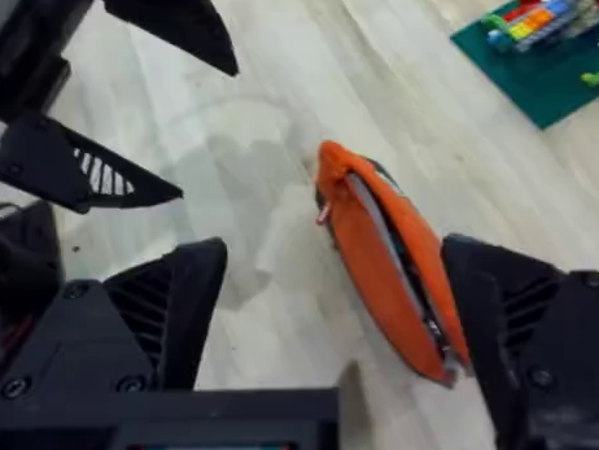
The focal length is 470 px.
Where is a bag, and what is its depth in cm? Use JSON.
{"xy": [384, 258], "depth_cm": 37.3}
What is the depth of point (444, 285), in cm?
34.0
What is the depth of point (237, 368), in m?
0.440
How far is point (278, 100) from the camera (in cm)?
56.6
